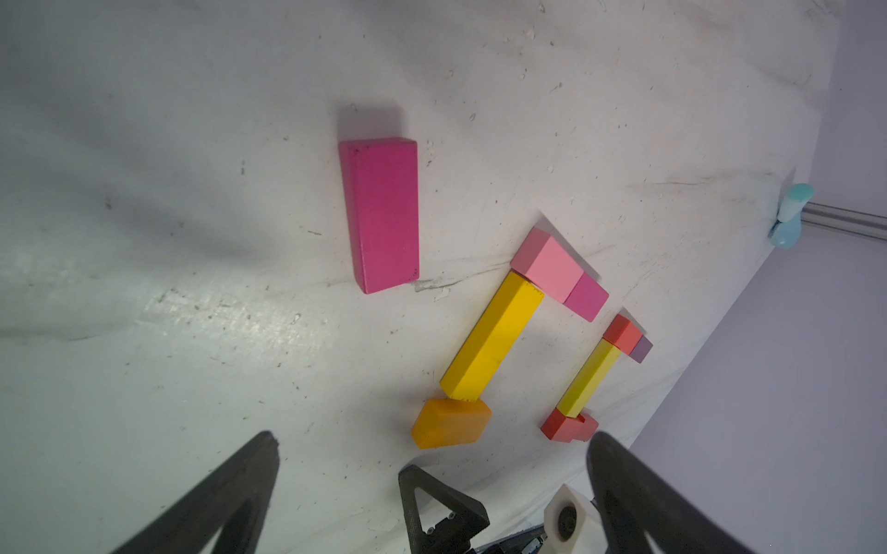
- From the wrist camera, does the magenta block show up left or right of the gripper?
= left
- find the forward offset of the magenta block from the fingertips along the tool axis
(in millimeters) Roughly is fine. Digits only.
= 63
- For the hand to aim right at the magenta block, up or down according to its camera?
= up
